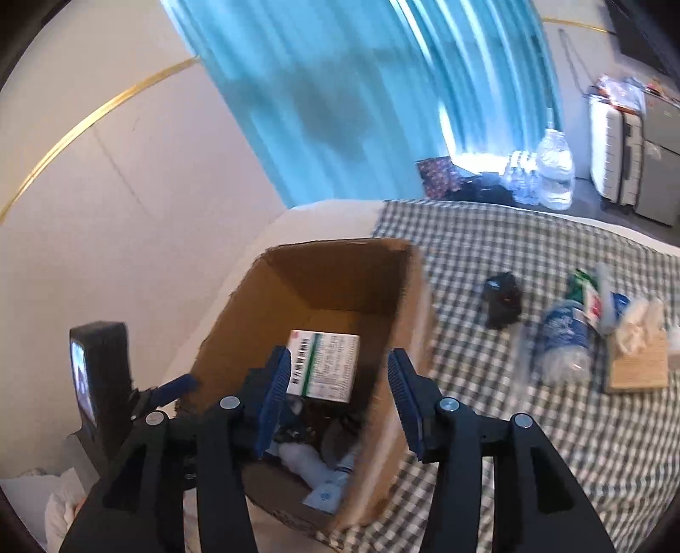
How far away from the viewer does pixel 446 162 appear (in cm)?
146.8

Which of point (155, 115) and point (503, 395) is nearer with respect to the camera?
point (503, 395)

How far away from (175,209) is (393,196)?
968mm

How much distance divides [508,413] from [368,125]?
45.02 inches

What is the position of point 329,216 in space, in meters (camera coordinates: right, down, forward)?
(-0.026, -0.164, 0.614)

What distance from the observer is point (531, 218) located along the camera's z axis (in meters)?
0.325

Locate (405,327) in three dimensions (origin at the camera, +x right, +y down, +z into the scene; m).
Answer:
(0.055, 0.036, 0.213)

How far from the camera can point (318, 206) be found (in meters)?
0.675

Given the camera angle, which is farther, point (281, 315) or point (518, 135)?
point (518, 135)

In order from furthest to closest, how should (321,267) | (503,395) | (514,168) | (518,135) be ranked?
1. (518,135)
2. (514,168)
3. (321,267)
4. (503,395)

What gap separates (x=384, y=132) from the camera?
108.2 cm

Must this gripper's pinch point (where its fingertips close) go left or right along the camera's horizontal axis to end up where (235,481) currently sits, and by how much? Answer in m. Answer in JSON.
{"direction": "left", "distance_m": 0.027}

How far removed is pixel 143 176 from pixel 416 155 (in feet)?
4.993

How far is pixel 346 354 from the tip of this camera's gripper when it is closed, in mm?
133

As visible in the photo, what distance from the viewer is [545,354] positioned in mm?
213

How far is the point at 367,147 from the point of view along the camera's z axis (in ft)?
3.245

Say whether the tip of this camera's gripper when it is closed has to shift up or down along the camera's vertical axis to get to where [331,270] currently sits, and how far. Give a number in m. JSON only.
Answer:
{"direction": "up", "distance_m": 0.054}

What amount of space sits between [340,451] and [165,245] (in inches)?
21.95

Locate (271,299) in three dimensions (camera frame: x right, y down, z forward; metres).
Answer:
(-0.102, 0.022, 0.377)

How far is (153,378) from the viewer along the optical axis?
526 millimetres

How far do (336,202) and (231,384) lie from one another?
19.91 inches

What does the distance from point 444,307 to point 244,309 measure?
277 millimetres

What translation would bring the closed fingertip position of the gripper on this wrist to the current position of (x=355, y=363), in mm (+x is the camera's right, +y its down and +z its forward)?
(13, 41, 121)

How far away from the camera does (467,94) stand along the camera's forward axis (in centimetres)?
134.1

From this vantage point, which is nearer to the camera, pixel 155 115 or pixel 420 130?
pixel 155 115

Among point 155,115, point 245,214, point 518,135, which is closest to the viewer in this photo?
point 155,115

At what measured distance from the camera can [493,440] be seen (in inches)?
2.46
